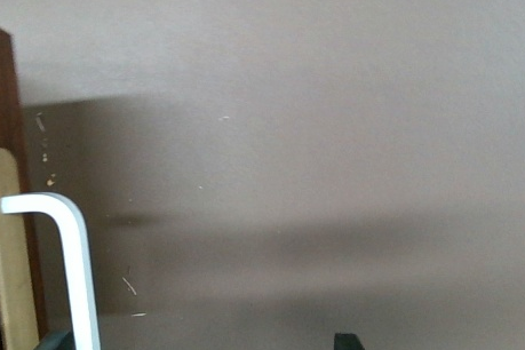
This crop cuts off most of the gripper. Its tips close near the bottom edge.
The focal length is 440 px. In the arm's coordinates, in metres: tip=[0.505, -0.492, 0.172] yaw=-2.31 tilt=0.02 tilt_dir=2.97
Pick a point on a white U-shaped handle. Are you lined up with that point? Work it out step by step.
White U-shaped handle: pixel (64, 212)
Where the gripper would land: (217, 232)
Error right in the picture ≈ -0.054 m
Error up in the picture ≈ 0.048 m
Picture right, in the arm's axes = (cos(yaw), sin(yaw)) = (cos(-2.31), sin(-2.31)) = (-0.674, -0.739)
Picture up, in the arm's axes = (-sin(yaw), cos(yaw)) = (0.739, -0.674)
Move = error right * picture right + error up * picture up = -0.054 * (-0.674, -0.739) + 0.048 * (0.739, -0.674) = (0.072, 0.008) m
Goal = tip + move = (0.505, -0.492) + (0.072, 0.008) = (0.577, -0.484) m
Distance to move = sqrt(0.072^2 + 0.008^2) = 0.072 m
Lined up (within 0.02 m)? 0.072 >= 0.02, so no
